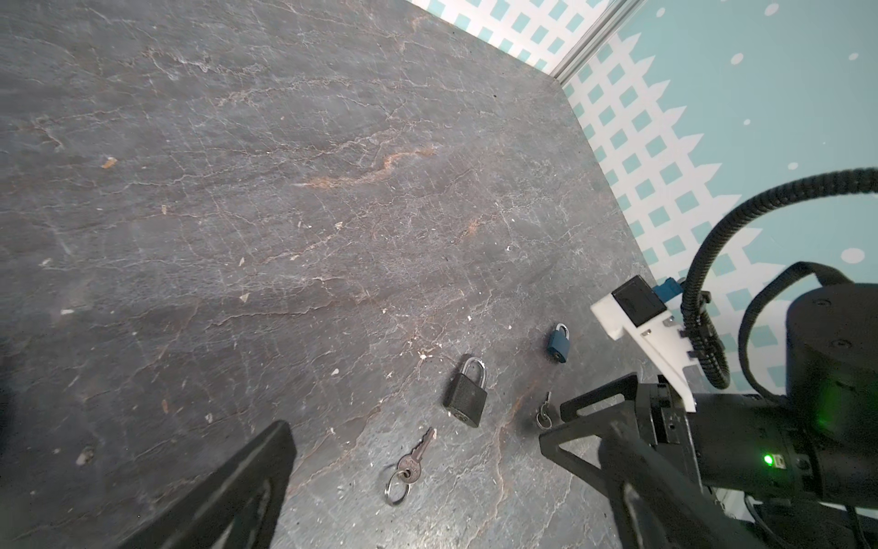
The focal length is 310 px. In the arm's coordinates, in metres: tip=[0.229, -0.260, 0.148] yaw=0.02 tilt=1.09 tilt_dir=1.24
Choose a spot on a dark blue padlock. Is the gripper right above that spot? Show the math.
Dark blue padlock: pixel (559, 340)
Spot straight below the gripper: (324, 448)
Gap right in the image ~ 0.238 m
Gap up in the image ~ 0.098 m
Image right, in the arm's axes = (cos(yaw), sin(yaw)) = (cos(0.02), sin(0.02)) = (1.000, 0.020)
Image up, in the arm's axes = (-sin(yaw), cos(yaw)) = (-0.020, 1.000)
Move = gap right * image right + gap up * image up = 0.238 * (1.000, 0.020) + 0.098 * (-0.020, 1.000) = (0.236, 0.103) m
Target = tip + move = (0.229, -0.260) + (0.236, 0.103) = (0.465, -0.157) m
Length of the move = sqrt(0.236**2 + 0.103**2) = 0.257 m
Lined up (within 0.02 m)? 0.257 >= 0.02, so no
